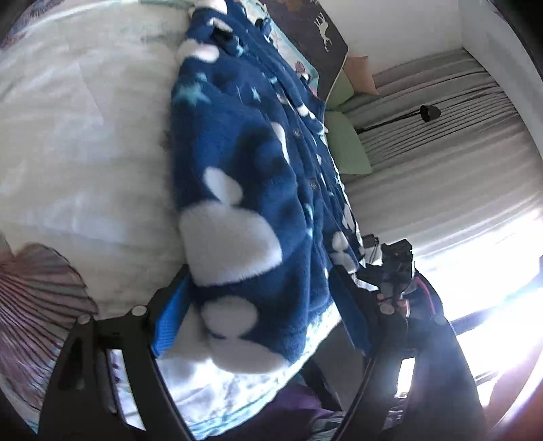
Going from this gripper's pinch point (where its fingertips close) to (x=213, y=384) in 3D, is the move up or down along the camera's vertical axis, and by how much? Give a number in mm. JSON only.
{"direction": "down", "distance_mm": 77}

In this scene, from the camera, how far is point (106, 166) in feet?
0.323

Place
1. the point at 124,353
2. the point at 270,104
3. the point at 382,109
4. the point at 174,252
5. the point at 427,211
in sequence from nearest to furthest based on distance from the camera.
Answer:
1. the point at 124,353
2. the point at 174,252
3. the point at 270,104
4. the point at 427,211
5. the point at 382,109

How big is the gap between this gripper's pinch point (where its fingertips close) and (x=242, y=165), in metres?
0.070

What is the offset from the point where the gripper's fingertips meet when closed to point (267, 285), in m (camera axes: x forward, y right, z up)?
(-0.023, 0.003, -0.003)

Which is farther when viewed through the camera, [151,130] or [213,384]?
[151,130]

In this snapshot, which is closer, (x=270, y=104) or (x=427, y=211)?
(x=270, y=104)

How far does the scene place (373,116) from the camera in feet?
4.661

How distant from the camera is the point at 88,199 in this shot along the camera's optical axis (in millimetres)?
87

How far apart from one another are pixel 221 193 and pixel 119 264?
0.071 metres

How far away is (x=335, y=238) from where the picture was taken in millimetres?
276

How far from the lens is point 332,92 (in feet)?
4.293

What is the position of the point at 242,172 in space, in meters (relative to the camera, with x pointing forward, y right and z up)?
(0.134, -0.014, 0.028)

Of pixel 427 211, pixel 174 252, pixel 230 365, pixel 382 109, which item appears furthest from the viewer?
pixel 382 109

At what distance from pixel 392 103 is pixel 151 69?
1.840m

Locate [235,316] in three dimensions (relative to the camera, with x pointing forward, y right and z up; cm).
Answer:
(10.1, -1.5, -5.4)

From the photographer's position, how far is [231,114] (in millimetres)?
144

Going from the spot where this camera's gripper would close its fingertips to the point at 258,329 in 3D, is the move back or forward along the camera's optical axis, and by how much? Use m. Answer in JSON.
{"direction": "back", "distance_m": 0.031}

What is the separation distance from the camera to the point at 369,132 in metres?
1.431

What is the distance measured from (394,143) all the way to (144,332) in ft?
5.686

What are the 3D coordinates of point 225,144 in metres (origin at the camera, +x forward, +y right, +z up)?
(0.133, -0.025, 0.047)

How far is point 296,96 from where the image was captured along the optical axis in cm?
33.0

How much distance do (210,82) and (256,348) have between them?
19.4cm

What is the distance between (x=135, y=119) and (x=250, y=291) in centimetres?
13.9

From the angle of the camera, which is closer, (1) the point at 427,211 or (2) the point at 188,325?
(2) the point at 188,325

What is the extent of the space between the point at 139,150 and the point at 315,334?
0.268 metres

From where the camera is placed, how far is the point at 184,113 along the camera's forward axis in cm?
11.9
